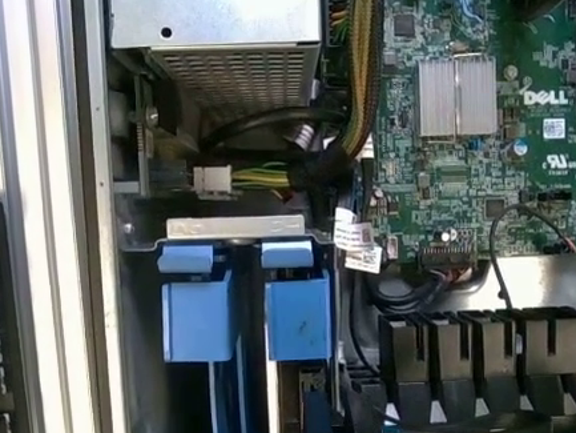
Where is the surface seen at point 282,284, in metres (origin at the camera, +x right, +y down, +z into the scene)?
(-0.002, 0.022, 0.170)

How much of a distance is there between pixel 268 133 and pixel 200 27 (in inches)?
6.06

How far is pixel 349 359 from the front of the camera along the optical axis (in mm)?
319

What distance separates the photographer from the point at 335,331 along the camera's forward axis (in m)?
0.174

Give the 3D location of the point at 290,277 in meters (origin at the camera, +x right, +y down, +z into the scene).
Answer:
(0.001, 0.020, 0.173)

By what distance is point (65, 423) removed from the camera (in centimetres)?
33.5

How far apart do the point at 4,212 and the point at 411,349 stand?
25.7 centimetres

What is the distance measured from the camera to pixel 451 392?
23.3cm

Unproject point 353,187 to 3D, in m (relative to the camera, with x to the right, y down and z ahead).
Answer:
(0.032, -0.014, 0.259)

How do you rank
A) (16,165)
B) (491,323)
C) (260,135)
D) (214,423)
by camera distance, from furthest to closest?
(16,165), (260,135), (491,323), (214,423)

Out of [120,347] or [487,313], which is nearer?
[120,347]

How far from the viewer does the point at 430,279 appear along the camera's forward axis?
0.309m

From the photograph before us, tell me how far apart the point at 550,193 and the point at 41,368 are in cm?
33.2

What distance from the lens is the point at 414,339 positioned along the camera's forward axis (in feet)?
0.774

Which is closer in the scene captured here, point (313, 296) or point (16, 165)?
point (313, 296)

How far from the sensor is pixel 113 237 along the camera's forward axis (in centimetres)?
15.8

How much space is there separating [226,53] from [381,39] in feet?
0.295

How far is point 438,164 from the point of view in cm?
30.8

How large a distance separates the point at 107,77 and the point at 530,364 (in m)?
0.212

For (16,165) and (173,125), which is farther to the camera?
(16,165)

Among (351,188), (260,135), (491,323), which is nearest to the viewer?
(491,323)

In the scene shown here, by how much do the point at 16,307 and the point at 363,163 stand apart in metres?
0.235

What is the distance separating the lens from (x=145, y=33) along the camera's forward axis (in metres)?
0.159
